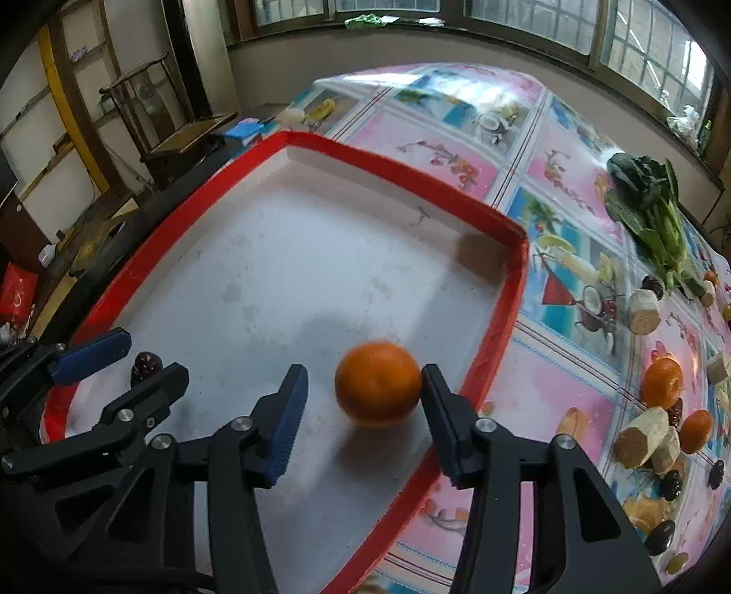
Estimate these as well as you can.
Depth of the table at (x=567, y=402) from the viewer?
~116 millimetres
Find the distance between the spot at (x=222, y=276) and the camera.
~154 millimetres
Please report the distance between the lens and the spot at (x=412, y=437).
~113 millimetres
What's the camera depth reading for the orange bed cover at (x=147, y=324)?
I don't see any orange bed cover in this image.
